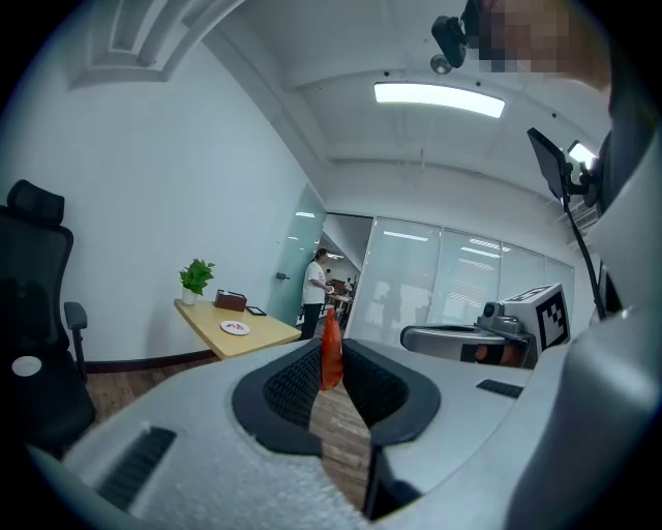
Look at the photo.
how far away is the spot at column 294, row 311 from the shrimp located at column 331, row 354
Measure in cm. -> 255 cm
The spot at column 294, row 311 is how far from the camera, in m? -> 2.47 m
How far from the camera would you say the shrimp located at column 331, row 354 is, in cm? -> 10 cm
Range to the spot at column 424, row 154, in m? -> 1.99 m
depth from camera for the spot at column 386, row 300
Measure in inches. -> 89 in
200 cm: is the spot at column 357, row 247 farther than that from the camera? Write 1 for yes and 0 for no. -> 1
